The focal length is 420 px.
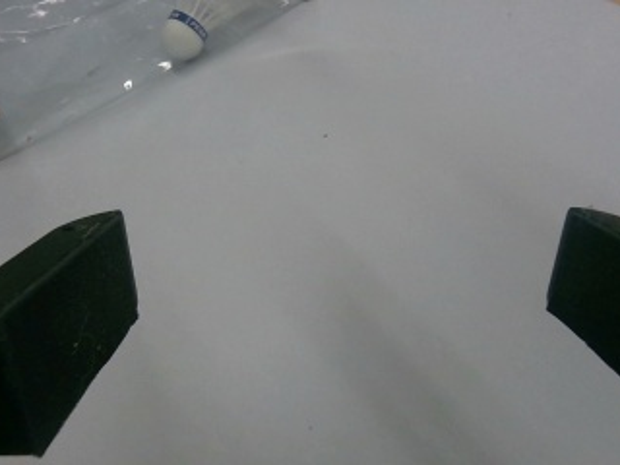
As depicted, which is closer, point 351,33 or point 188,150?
point 188,150

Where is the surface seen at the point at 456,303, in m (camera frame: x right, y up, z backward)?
(0.061, -0.030, -0.176)

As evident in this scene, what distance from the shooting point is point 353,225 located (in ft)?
0.66

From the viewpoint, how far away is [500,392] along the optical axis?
0.16 m

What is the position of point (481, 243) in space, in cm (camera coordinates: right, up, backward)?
(7.7, -0.5, -19.0)

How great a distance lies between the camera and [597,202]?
0.637 feet

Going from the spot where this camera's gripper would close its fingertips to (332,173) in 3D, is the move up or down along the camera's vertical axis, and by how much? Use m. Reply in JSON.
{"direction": "up", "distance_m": 0.037}

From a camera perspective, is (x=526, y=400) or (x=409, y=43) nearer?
(x=526, y=400)

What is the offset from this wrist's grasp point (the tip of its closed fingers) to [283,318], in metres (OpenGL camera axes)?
(-0.020, -0.030, -0.068)

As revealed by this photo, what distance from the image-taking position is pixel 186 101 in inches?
10.21

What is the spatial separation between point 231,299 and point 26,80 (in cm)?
22.9

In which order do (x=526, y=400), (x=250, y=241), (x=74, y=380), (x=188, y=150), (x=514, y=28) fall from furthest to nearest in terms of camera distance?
(x=514, y=28), (x=188, y=150), (x=250, y=241), (x=526, y=400), (x=74, y=380)

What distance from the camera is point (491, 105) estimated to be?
233mm

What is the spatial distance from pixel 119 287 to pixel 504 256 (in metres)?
0.16

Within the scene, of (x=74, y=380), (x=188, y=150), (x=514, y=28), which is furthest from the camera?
(x=514, y=28)

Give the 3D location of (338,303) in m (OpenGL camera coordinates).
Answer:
(0.012, -0.030, -0.181)

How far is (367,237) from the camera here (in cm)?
19.7

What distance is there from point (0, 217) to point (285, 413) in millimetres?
186

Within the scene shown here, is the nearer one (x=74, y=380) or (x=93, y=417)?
(x=74, y=380)

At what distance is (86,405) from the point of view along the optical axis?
169 mm

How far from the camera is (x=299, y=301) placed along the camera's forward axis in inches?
7.25

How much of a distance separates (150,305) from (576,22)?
300mm

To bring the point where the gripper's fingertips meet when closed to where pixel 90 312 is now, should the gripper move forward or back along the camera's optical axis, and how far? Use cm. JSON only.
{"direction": "back", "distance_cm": 3.9}

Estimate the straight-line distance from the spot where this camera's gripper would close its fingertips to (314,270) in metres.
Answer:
0.08

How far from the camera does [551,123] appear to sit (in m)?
0.22

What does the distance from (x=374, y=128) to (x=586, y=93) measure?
0.388ft

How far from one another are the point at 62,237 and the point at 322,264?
5.03 inches
